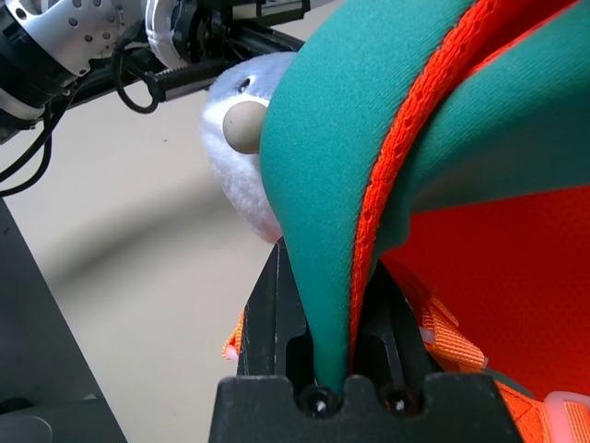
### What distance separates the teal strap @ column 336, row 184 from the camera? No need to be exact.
around 3 inches

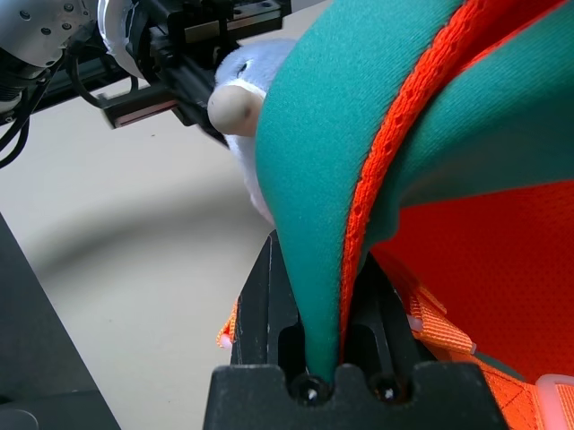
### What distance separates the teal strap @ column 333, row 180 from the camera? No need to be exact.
around 3 inches

